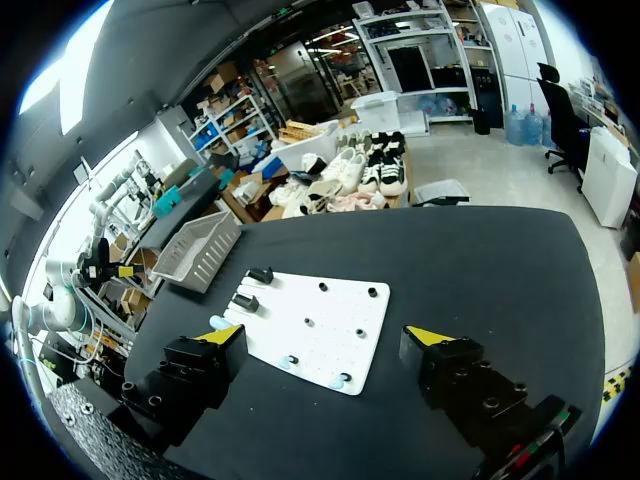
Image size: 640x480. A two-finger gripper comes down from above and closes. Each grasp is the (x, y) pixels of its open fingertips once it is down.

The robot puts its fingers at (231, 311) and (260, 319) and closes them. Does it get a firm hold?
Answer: No

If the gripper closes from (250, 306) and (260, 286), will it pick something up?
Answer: No

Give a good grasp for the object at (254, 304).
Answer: [[244, 317], [254, 292]]

